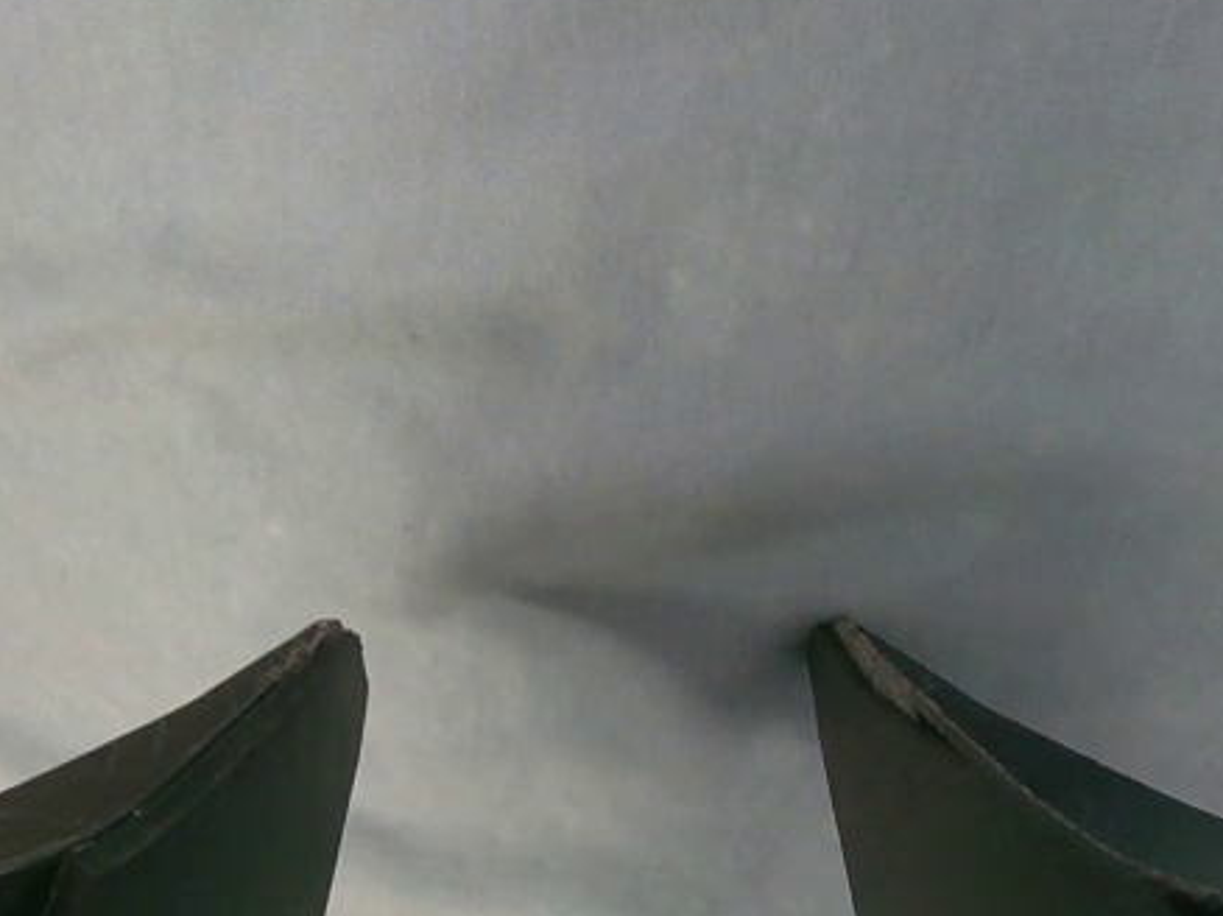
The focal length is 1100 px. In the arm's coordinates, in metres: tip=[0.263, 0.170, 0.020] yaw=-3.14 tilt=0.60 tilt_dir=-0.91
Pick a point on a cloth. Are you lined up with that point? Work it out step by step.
Cloth: at (582, 258)
Where the gripper would land if lowered straight down: (618, 602)
Gap right in the picture ≈ -0.005 m
Gap up in the picture ≈ 0.049 m
Picture right, in the arm's axes = (cos(yaw), sin(yaw)) = (cos(-3.14), sin(-3.14)) = (-1.000, -0.002)
Picture up, in the arm's axes = (-sin(yaw), cos(yaw)) = (0.002, -1.000)
Move = gap right * picture right + gap up * picture up = -0.005 * (-1.000, -0.002) + 0.049 * (0.002, -1.000) = (0.005, -0.049) m
New position = tip + move = (0.263, 0.170) + (0.005, -0.049) = (0.268, 0.121) m
Distance to move = sqrt(0.005^2 + (-0.049)^2) = 0.049 m
Lined up (within 0.02 m)? 0.049 >= 0.02, so no
